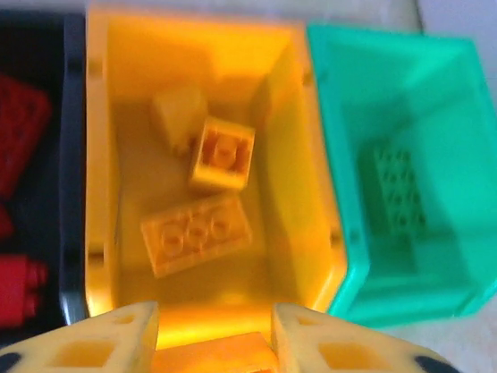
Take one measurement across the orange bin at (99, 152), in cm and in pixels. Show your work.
Physical size ≈ 12.0 cm
Edge pixels: (86, 177), (330, 179)
Size in the image = √((330 − 86)² + (179 − 177)²) = 244 px
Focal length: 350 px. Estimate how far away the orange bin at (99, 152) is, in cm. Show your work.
Distance = focal length × physical size / size in the image = 350 × 12.0 / 244 = 17.2 cm
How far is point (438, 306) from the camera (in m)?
0.224
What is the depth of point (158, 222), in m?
0.212
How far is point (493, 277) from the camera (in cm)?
21.3
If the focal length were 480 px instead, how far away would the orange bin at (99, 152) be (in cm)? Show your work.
Distance = focal length × physical size / size in the image = 480 × 12.0 / 244 = 23.6 cm
